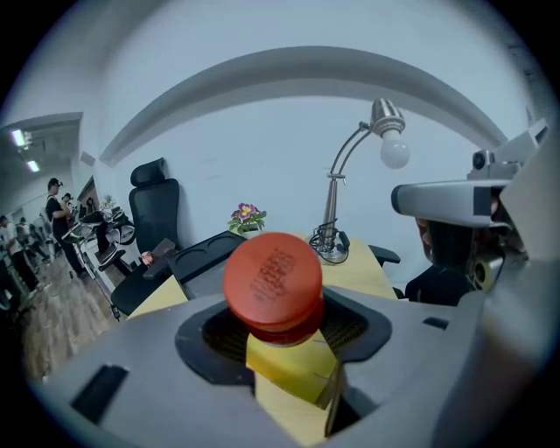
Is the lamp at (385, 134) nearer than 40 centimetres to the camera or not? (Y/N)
Y
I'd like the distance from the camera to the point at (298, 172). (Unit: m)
0.628 metres
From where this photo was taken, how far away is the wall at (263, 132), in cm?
57.9 centimetres
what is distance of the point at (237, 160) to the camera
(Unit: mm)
655 millimetres
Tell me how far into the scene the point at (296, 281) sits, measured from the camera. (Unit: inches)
2.4 inches
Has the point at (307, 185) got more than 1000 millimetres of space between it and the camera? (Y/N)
N
